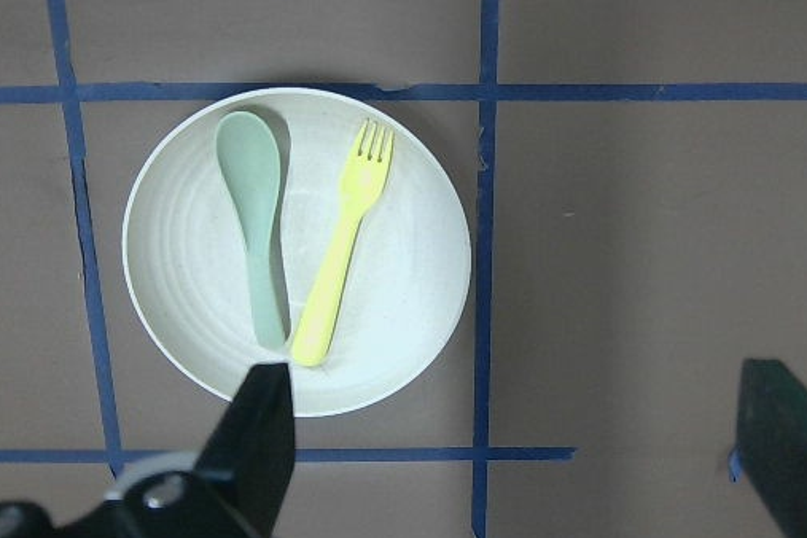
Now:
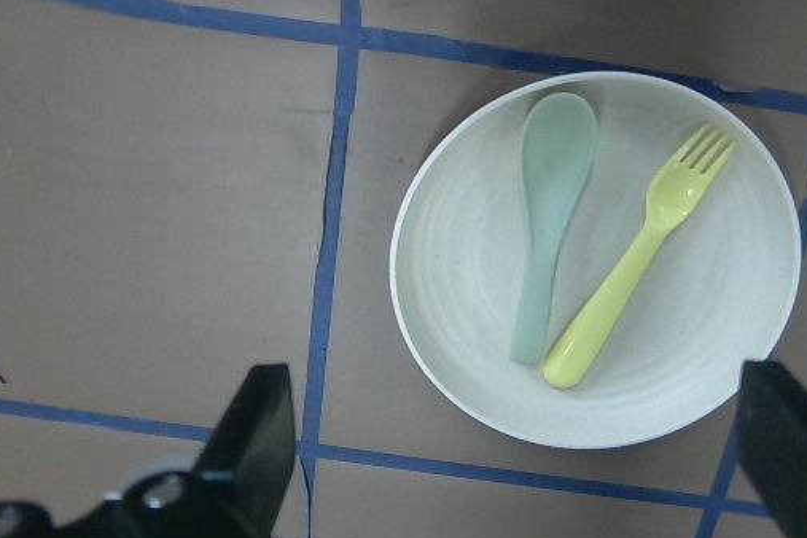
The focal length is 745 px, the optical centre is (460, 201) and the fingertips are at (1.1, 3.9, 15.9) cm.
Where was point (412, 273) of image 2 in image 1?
[156, 283]
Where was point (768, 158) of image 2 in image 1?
[417, 143]
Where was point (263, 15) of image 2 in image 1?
out of view
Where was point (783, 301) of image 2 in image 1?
[465, 260]
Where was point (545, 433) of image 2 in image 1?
[305, 407]
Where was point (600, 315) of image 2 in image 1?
[325, 297]
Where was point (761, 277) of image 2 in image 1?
[450, 243]
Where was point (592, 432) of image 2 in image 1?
[339, 399]
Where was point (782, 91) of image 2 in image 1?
[435, 84]
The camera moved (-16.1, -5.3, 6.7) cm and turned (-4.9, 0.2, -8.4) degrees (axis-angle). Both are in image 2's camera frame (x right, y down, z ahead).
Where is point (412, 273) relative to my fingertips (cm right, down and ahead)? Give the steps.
In image 1: (156, 283)
Lens distortion: small
With the camera's turn undone = (156, 283) rotated by (4.9, -0.2, 8.4) degrees = (150, 174)
Parallax in x = 150 - 412 = -262 px
Pixels from centre = 150 - 460 = -310 px
Depth = (focal length · move right - pixels from centre · move ahead) / parallax = (745 · (-16.1) - (-310) · 6.7) / (-262) = (-11994.5 - (-2077)) / (-262) = -9917.5 / (-262) = 37.9 cm
Right of the camera = (x - centre x) · depth / focal length = (412 - 460) · 37.9 / 745 = -2.4 cm
Down from the camera = (y - centre y) · depth / focal length = (273 - 201) · 37.9 / 745 = 3.7 cm
From the fingertips = (right, down, depth) - fingertips = (-2.4, 3.7, 37.9) - (1.1, 3.9, 15.9) = (-3.5, -0.2, 22.0) cm
Would the fingertips close on that exact spot? no
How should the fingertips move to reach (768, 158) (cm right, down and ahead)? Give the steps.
In image 1: (417, 143)
Lens distortion: small
With the camera's turn undone = (417, 143) rotated by (4.9, -0.2, 8.4) degrees = (428, 73)
Parallax in x = 428 - 768 = -340 px
Pixels from centre = 428 - 460 = -32 px
Depth = (focal length · move right - pixels from centre · move ahead) / parallax = (745 · (-16.1) - (-32) · 6.7) / (-340) = (-11994.5 - (-214.4)) / (-340) = -11780.1 / (-340) = 34.6 cm
Right of the camera = (x - centre x) · depth / focal length = (768 - 460) · 34.6 / 745 = 14.3 cm
Down from the camera = (y - centre y) · depth / focal length = (158 - 201) · 34.6 / 745 = -2.0 cm
From the fingertips = (right, down, depth) - fingertips = (14.3, -2.0, 34.6) - (1.1, 3.9, 15.9) = (13.2, -5.9, 18.7) cm
Would the fingertips close on that exact spot? no
